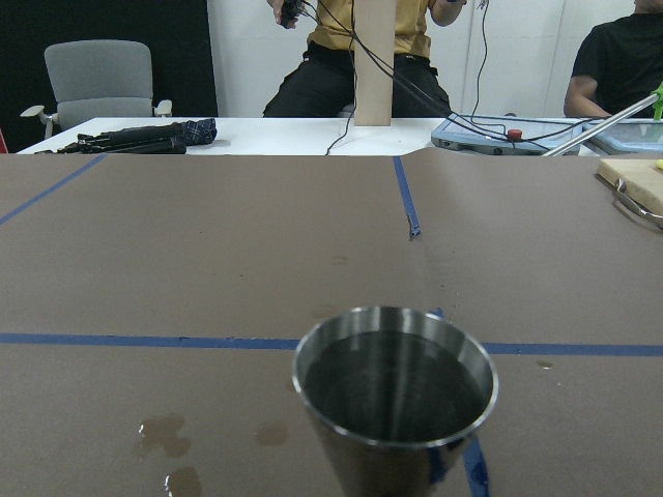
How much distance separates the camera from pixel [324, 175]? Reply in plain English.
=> It's about 0.583 m away.
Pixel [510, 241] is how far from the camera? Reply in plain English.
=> It's about 0.424 m away.
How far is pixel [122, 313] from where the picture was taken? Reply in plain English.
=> Looks like 0.335 m.
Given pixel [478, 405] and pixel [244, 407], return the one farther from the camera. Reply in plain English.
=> Pixel [244, 407] is further.
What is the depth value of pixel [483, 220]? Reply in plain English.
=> Estimated at 0.467 m.
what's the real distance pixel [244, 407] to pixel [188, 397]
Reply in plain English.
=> About 0.034 m.
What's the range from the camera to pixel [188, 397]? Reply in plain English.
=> Roughly 0.265 m.
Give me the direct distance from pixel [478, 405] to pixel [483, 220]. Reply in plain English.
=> ~0.375 m
